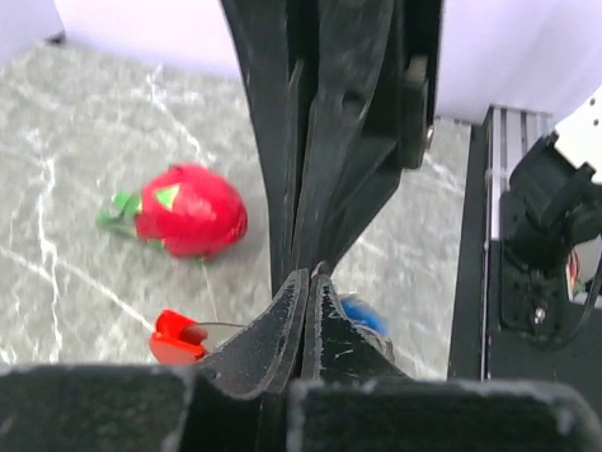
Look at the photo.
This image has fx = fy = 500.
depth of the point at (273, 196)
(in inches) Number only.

6.5

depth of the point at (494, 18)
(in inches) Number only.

25.4

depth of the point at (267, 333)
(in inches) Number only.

3.8

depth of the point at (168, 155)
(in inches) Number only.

25.5

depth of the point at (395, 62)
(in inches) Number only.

6.2

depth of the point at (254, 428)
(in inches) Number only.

1.9

